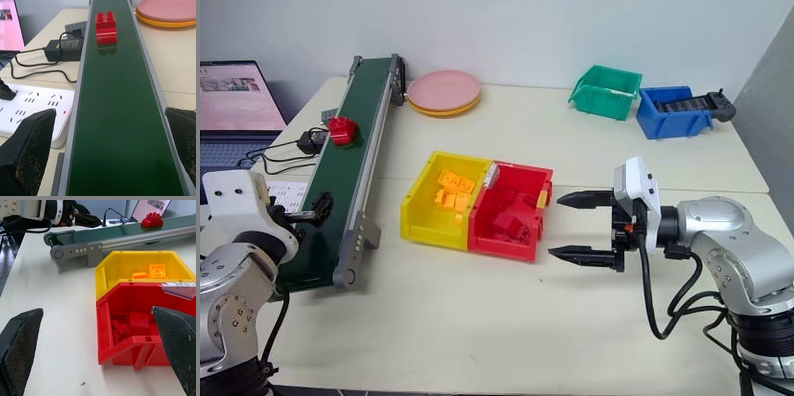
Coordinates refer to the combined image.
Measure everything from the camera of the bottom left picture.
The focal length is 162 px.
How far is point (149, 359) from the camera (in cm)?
20.4
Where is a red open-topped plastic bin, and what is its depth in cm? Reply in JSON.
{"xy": [116, 338], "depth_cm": 25.6}
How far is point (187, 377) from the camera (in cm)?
6.9
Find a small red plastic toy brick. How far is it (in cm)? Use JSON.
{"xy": [151, 220], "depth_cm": 50.6}
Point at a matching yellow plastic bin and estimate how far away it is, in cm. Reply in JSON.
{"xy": [110, 267], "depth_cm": 36.9}
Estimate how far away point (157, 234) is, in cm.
49.2
